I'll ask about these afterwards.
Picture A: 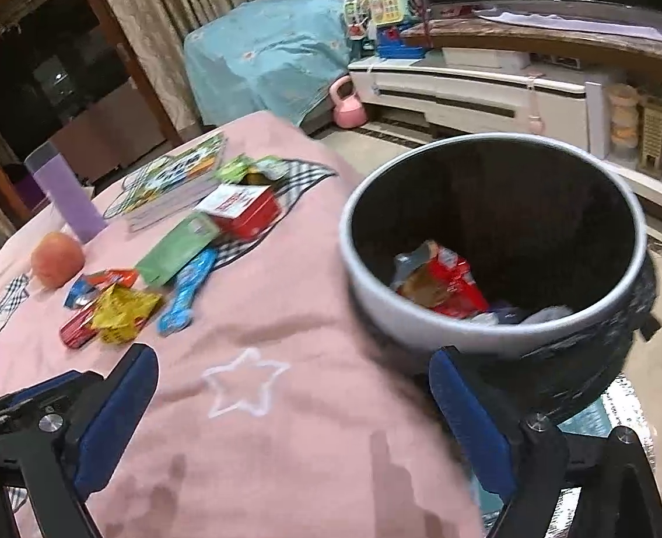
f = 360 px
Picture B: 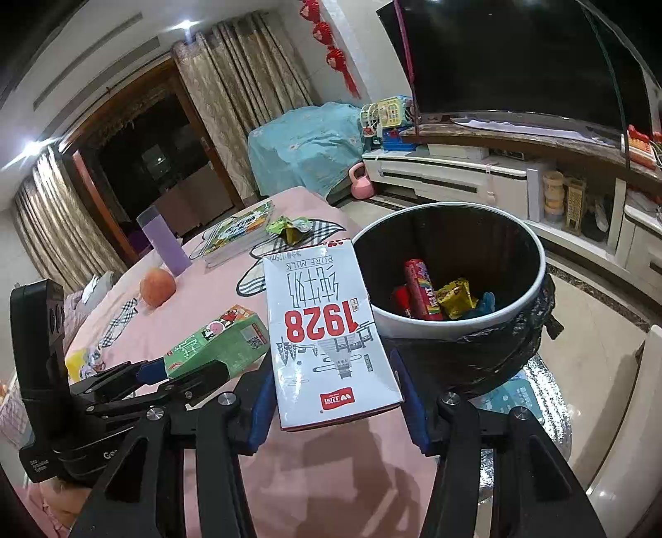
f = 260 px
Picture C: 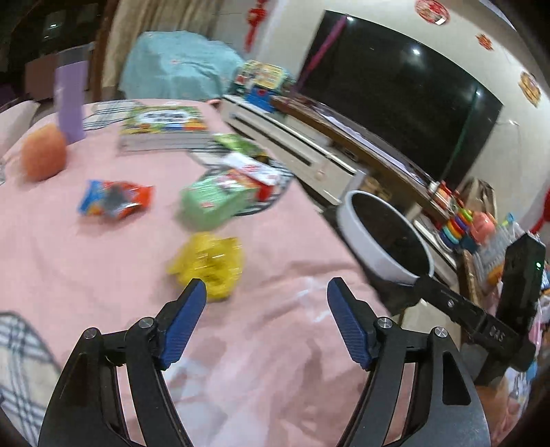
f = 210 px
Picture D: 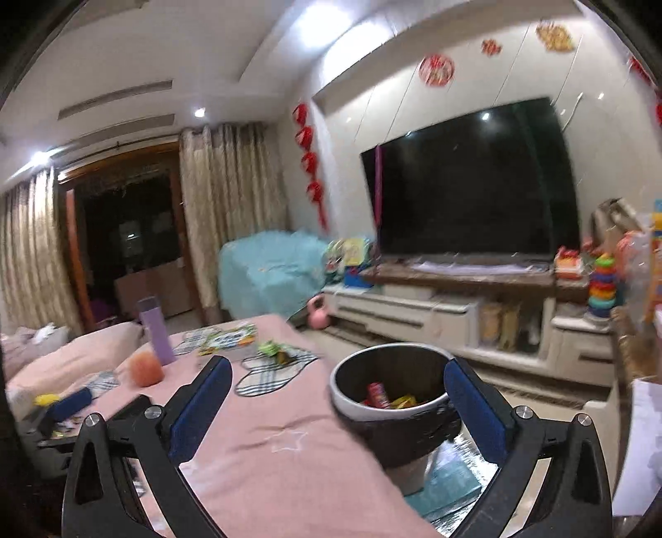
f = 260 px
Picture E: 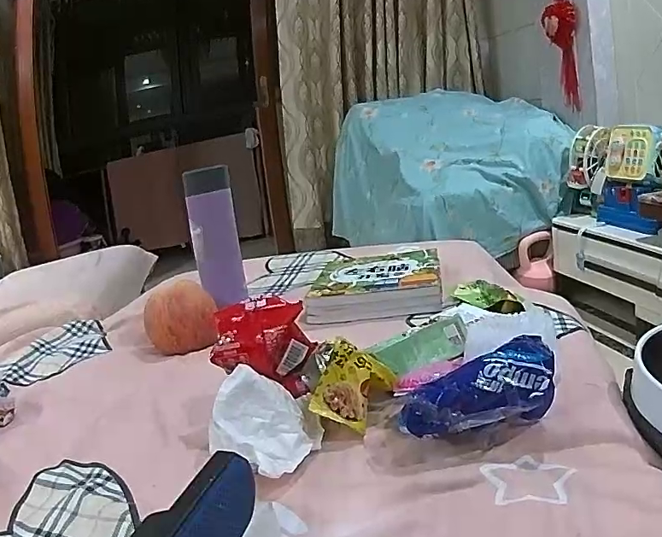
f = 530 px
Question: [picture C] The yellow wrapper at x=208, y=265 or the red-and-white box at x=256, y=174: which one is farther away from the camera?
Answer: The red-and-white box, it's more distant.

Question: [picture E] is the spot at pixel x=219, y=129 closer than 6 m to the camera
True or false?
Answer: True.

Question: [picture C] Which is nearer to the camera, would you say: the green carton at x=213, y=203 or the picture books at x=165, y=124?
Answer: the green carton

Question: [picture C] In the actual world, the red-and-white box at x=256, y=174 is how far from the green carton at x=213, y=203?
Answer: About 0.096 m apart.

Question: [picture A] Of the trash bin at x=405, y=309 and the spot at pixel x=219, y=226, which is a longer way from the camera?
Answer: the spot at pixel x=219, y=226

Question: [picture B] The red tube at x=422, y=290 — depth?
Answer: It's roughly 0.295 m from the lens.

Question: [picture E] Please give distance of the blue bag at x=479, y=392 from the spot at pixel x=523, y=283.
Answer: I get 1.647 m.

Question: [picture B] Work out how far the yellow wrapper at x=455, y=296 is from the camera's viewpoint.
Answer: Depth: 0.303 m.

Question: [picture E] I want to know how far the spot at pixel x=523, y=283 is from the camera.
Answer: Approximately 1.844 m.

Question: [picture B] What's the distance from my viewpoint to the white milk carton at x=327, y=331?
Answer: 0.105 m from the camera.

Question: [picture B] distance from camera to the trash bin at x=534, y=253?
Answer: I'd say 0.183 m.

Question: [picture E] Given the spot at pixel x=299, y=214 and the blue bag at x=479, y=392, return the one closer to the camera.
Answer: The blue bag at x=479, y=392, by the look of it.

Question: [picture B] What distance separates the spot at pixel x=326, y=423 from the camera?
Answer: Approximately 0.084 m.

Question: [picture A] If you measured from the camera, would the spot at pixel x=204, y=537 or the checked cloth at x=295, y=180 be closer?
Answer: The spot at pixel x=204, y=537 is nearer the lens.

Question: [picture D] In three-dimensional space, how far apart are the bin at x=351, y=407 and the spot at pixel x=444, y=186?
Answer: Estimated: 1.187 m.

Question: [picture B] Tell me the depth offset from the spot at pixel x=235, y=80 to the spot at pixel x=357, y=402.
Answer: Looks like -1.649 m.

